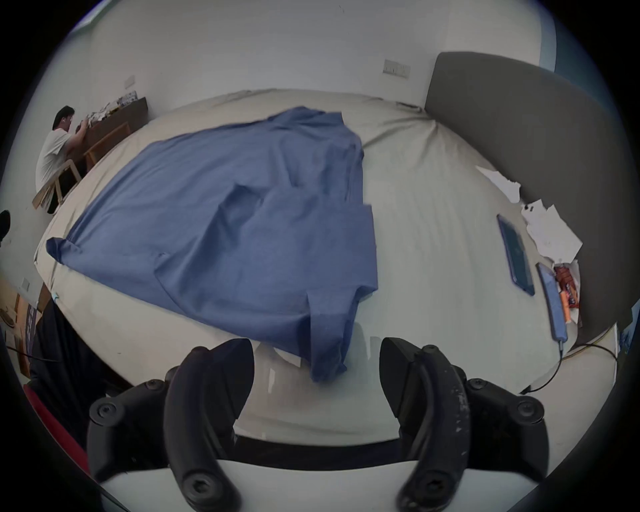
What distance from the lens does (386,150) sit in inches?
13.84

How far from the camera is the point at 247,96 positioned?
0.79 m

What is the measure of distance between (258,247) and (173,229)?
5.21 inches

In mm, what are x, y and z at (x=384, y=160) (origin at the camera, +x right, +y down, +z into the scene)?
(124, -186, 322)

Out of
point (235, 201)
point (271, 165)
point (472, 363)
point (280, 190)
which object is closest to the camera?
point (472, 363)

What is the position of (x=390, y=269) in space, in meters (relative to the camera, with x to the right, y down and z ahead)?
(0.072, 0.013, 0.183)

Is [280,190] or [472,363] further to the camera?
[280,190]

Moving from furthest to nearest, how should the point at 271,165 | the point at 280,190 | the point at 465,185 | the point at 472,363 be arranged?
the point at 465,185 > the point at 271,165 > the point at 280,190 > the point at 472,363

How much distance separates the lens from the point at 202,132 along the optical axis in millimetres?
405

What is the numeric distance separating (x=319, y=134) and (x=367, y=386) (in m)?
0.43

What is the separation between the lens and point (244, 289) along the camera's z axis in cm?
16.4

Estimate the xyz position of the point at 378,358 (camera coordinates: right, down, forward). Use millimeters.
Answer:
(46, 82, 133)

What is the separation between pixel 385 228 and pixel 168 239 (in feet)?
0.88

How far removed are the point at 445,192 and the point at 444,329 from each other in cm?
25.4

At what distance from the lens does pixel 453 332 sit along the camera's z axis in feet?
0.47

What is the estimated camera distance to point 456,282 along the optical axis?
0.583ft

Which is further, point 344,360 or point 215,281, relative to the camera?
point 215,281

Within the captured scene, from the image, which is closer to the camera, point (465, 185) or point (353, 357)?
point (353, 357)

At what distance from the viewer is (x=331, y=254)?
6.92 inches

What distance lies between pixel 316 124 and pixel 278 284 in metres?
0.44

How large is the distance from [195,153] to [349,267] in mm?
418

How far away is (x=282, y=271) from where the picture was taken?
0.554 ft

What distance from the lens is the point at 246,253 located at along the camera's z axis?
17.5 centimetres
